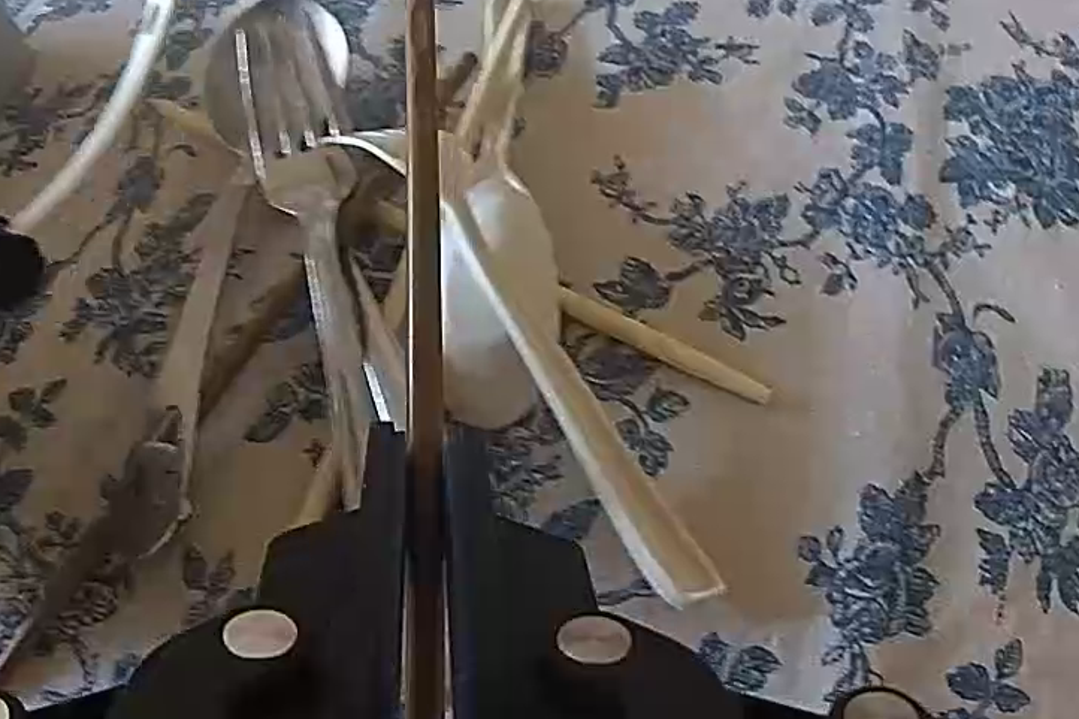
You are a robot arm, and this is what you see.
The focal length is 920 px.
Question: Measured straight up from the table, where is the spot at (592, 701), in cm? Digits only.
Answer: 9.4

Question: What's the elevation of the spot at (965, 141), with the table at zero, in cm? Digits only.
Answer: 0.0

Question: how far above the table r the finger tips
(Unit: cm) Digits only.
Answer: 5.7

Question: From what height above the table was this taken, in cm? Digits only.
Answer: 17.8

